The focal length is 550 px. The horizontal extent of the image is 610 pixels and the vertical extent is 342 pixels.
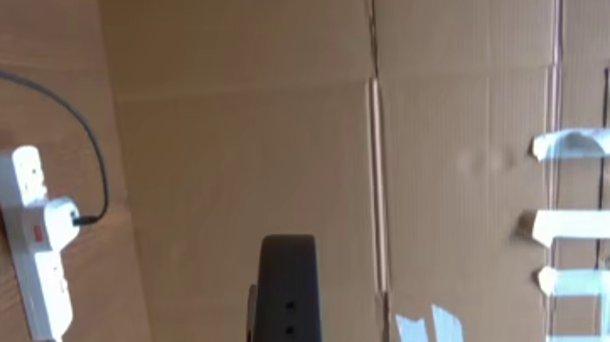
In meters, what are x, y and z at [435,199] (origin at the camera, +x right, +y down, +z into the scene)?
(0.226, 0.051, 0.959)

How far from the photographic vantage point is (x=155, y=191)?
0.953 m

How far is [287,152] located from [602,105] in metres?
0.534

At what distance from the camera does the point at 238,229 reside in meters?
0.965

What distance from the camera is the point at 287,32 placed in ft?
3.000

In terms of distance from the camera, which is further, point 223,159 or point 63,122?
point 223,159

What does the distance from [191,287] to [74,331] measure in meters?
0.322

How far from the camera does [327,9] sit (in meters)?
0.909

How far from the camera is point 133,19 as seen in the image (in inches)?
35.82

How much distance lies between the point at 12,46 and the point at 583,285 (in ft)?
3.204

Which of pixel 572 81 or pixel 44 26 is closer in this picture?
pixel 44 26

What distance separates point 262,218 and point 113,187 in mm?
254

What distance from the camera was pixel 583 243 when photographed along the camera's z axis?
97.5 cm

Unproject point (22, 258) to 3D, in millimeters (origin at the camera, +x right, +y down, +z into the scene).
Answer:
(-288, 89, 545)

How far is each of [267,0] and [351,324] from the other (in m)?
0.582

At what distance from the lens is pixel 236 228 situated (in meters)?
0.964

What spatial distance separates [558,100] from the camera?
0.933 metres

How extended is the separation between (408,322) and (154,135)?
0.566 meters

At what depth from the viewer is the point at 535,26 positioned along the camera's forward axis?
91.4 centimetres

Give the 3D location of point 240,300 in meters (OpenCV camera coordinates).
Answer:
(-0.120, 0.238, 0.986)

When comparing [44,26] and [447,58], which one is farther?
[447,58]
